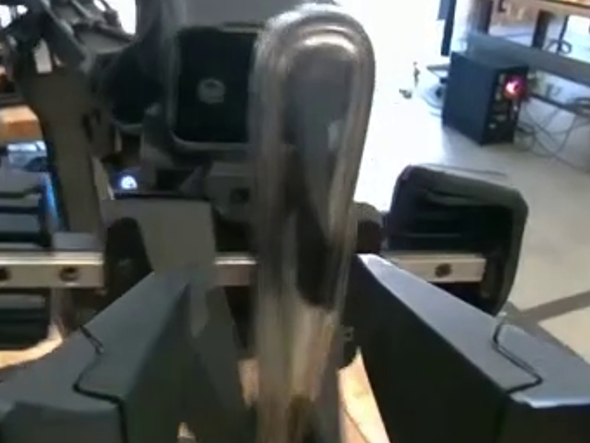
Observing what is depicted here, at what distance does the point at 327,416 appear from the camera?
0.114 m

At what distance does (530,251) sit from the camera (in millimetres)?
2599

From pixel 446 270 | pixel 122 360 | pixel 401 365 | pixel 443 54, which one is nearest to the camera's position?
pixel 122 360

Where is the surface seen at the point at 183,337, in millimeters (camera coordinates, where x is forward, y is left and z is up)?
(93, 19, -19)

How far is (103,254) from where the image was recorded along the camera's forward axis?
167mm

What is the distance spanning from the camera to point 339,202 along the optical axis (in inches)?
3.67

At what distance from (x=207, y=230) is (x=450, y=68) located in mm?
3787

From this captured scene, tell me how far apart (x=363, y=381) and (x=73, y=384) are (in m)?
0.668

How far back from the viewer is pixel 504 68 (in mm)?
3356

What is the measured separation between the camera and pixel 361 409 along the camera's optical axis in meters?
0.661

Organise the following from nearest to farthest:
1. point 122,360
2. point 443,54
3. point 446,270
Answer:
point 122,360, point 446,270, point 443,54

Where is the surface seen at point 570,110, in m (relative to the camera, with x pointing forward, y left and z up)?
(3.495, -1.610, 0.661)

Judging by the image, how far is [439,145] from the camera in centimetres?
359.2

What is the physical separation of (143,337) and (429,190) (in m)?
0.133

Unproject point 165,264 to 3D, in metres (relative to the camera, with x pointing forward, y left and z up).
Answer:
(0.144, 0.033, -0.011)

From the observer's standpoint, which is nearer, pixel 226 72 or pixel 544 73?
pixel 226 72

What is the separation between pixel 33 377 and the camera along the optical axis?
0.200 feet

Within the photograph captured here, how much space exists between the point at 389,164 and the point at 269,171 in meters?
3.271

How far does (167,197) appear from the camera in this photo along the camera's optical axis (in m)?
0.153

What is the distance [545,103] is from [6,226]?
3868 mm

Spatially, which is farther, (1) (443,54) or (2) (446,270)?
(1) (443,54)

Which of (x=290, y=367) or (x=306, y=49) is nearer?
(x=306, y=49)

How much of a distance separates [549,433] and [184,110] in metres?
0.144
